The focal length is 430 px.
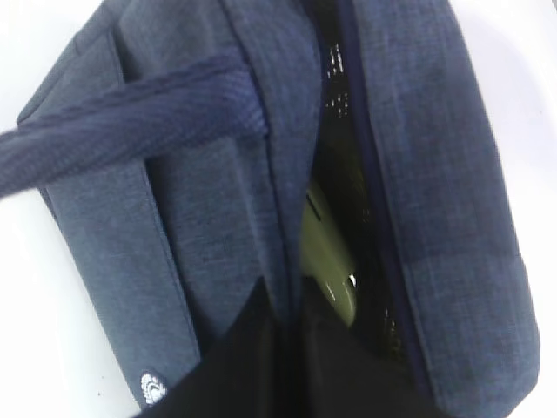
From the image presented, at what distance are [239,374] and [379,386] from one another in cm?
2.3

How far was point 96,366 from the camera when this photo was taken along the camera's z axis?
228mm

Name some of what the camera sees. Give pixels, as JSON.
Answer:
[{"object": "lunch box", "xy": [326, 252]}]

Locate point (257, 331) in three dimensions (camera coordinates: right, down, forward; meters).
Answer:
(-0.004, 0.028, 0.087)

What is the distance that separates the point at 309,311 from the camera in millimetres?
95

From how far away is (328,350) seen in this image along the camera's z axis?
80 mm

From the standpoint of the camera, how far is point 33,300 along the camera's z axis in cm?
22.5

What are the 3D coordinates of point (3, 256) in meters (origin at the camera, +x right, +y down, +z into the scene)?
(-0.143, 0.032, 0.225)

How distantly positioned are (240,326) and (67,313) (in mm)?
178

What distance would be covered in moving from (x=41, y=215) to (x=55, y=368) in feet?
0.27

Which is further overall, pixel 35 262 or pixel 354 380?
pixel 35 262

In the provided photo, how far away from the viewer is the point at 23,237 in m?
0.23

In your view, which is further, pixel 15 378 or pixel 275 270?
pixel 15 378

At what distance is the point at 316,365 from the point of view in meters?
0.08

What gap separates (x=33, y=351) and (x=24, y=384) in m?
0.02

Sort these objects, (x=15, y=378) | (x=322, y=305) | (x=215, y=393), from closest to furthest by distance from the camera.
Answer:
(x=215, y=393), (x=322, y=305), (x=15, y=378)

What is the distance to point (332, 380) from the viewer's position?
0.07 meters

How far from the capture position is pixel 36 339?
22.0cm
